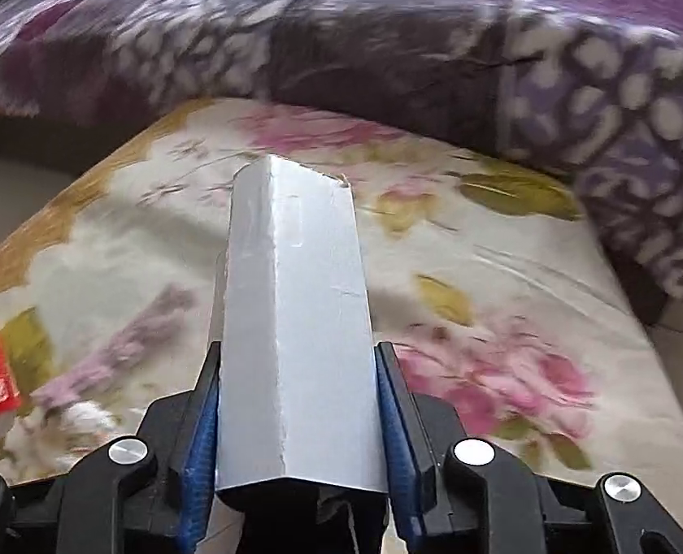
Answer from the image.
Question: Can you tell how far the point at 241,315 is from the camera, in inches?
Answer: Close to 4.2 inches.

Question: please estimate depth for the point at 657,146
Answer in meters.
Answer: The camera is 0.366 meters from the point at 657,146.

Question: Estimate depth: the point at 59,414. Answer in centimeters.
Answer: Close to 30.0 centimeters.

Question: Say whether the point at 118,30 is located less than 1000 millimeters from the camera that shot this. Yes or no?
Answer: yes

